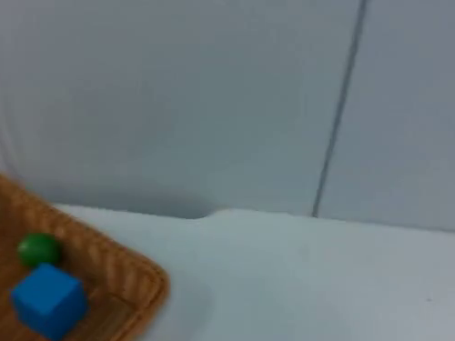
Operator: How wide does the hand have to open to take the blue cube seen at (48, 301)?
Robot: approx. 7.0 cm
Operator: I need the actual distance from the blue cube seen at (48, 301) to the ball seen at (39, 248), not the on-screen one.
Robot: approx. 9.0 cm
